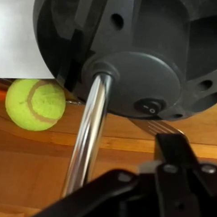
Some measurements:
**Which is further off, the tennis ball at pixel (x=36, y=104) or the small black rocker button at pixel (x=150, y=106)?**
The tennis ball

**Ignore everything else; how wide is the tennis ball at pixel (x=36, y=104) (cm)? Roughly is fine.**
About 6 centimetres

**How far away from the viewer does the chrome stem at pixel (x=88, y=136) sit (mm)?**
About 184 millimetres

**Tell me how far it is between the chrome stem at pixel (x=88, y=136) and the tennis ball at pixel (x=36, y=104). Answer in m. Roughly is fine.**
About 0.16 metres

